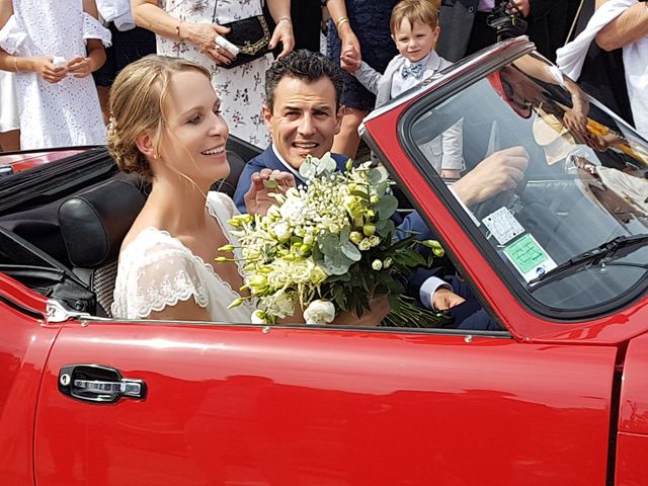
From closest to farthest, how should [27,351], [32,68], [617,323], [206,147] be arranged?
1. [617,323]
2. [27,351]
3. [206,147]
4. [32,68]

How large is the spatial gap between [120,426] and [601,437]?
1.04 metres

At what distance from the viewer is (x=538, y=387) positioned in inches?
70.9

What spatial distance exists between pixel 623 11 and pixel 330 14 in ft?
5.56

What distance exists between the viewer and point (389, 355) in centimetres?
194

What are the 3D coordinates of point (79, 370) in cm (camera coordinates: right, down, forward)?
(-58, 30, 218)

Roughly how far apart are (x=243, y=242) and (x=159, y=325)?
401mm

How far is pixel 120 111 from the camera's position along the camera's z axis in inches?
113

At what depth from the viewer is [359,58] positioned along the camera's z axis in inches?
201

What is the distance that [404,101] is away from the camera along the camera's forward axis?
2182 millimetres

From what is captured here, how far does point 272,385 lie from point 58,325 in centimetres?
66

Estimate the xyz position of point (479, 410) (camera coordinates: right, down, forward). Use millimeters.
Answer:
(306, 330, 1818)

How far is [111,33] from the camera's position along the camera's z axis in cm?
570

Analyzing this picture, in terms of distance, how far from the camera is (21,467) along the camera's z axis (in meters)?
2.21

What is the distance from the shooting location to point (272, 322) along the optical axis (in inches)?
91.7

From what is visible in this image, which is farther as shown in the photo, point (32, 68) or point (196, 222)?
point (32, 68)

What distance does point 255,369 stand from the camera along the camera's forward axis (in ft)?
6.58

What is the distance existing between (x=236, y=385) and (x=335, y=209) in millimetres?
552

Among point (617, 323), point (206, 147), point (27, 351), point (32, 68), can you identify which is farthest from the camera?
point (32, 68)

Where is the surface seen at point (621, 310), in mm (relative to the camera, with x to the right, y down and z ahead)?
(605, 137, 1882)

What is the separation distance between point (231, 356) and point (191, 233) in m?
0.93

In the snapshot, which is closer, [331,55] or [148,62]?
[148,62]

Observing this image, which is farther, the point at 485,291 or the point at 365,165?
the point at 365,165
